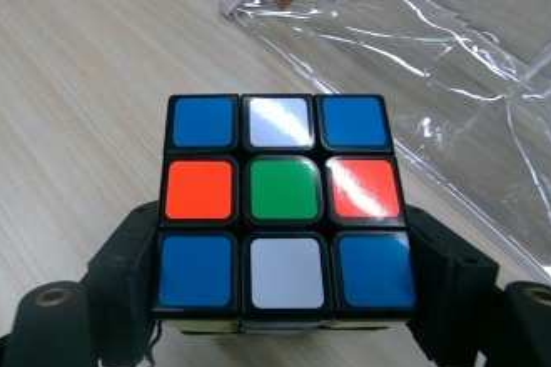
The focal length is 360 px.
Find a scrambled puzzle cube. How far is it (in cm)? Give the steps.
Pixel: (283, 214)
Opposite edges: (159, 214), (403, 214)
Size in the image = 403 − 159 = 244 px
Actual size ≈ 4.8 cm
Depth = focal length × actual size / size in the image = 360 × 4.8 / 244 = 7.1 cm
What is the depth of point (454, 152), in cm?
17.2
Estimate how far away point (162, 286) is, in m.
0.07
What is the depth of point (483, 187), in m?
0.16
